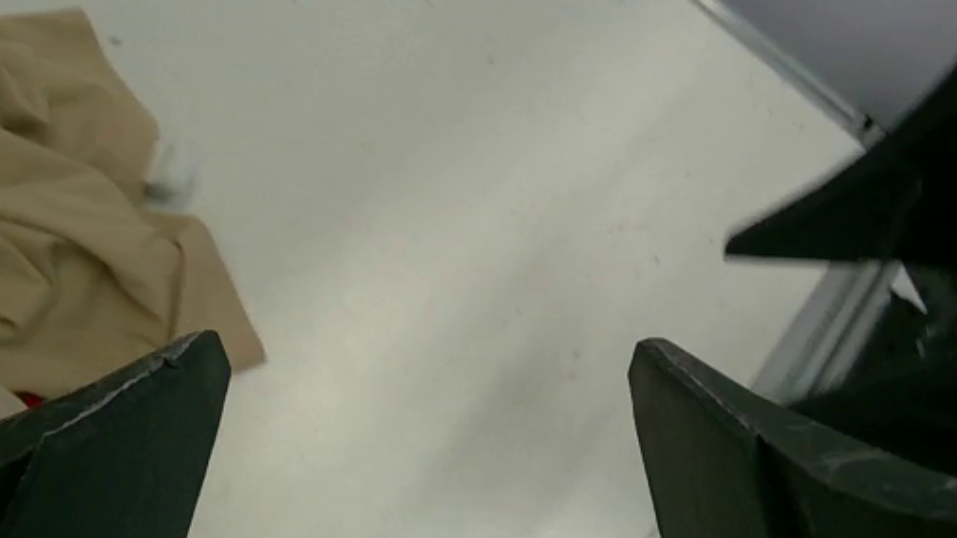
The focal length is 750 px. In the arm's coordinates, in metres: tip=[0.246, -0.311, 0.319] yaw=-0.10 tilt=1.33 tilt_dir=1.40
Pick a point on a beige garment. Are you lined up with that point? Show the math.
Beige garment: pixel (18, 266)
Spot straight below the gripper: (311, 517)
Gap right in the image ≈ -0.164 m
Gap up in the image ≈ 0.114 m
Image right, in the arm's axes = (cos(yaw), sin(yaw)) = (cos(-0.10), sin(-0.10)) = (0.995, -0.100)
Image up, in the arm's axes = (-sin(yaw), cos(yaw)) = (0.100, 0.995)
Move = gap right × image right + gap up × image up = -0.164 × (0.995, -0.100) + 0.114 × (0.100, 0.995) = (-0.152, 0.130) m
Target = tip + move = (0.246, -0.311) + (-0.152, 0.130) = (0.094, -0.181) m
Length of the move = √((-0.152)² + 0.130²) = 0.200 m
Lined up (within 0.02 m)? 0.200 ≥ 0.02, so no
